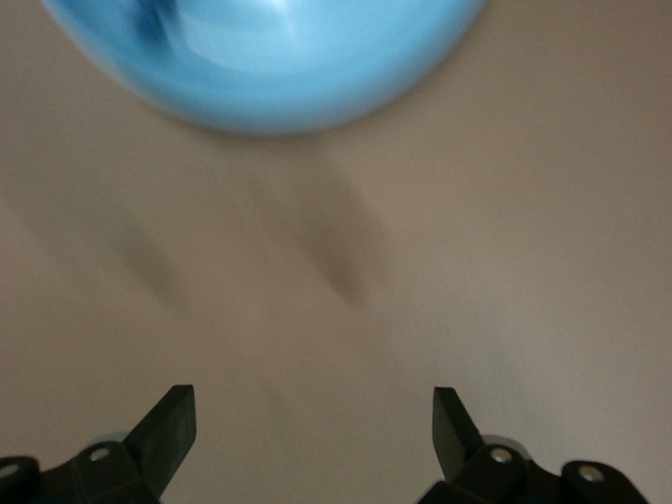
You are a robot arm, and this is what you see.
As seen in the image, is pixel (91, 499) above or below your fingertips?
Below
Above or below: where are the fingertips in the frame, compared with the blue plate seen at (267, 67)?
Below
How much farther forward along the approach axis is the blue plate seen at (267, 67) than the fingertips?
Approx. 2.9 cm
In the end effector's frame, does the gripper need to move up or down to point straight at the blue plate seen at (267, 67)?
Up
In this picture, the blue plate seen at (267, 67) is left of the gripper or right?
Left
